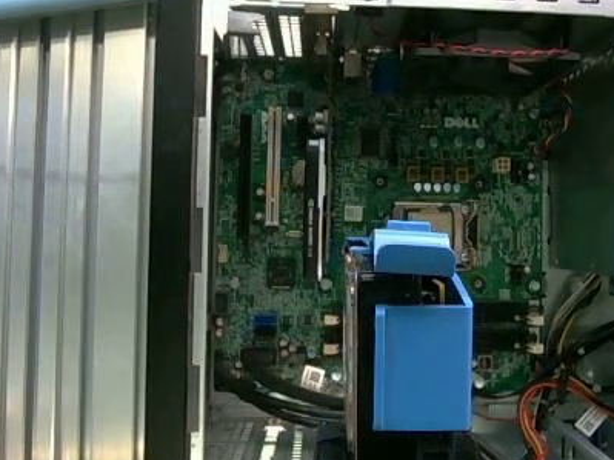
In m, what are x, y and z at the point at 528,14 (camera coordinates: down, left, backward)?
(-0.110, -0.113, -0.296)

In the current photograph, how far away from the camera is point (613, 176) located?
1.155 feet

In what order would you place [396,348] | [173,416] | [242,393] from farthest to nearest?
[242,393] → [173,416] → [396,348]

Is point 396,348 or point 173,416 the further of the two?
point 173,416

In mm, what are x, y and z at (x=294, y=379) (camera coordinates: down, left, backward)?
(106, 8, -443)

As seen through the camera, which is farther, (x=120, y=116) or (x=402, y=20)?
(x=120, y=116)

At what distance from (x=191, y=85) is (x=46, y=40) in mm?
240

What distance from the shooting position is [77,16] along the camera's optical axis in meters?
0.472

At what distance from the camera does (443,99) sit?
449 millimetres

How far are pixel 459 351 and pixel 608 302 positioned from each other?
39.3 cm

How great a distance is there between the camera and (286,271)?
0.448 m

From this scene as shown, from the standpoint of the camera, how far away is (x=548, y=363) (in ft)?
1.424

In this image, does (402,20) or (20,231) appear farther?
(20,231)

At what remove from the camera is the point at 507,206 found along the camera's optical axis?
1.468ft

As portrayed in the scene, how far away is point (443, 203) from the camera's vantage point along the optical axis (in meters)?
0.445

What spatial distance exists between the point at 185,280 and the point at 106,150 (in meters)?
0.215

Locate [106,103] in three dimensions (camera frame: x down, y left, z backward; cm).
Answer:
(-9.6, 15.1, -47.1)

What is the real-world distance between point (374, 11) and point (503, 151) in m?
0.190

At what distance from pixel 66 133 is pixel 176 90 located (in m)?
0.211

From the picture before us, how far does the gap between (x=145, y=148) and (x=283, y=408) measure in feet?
0.720

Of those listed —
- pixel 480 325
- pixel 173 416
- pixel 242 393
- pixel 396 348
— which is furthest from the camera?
pixel 480 325

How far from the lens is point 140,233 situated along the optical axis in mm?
469

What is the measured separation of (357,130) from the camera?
45.1cm
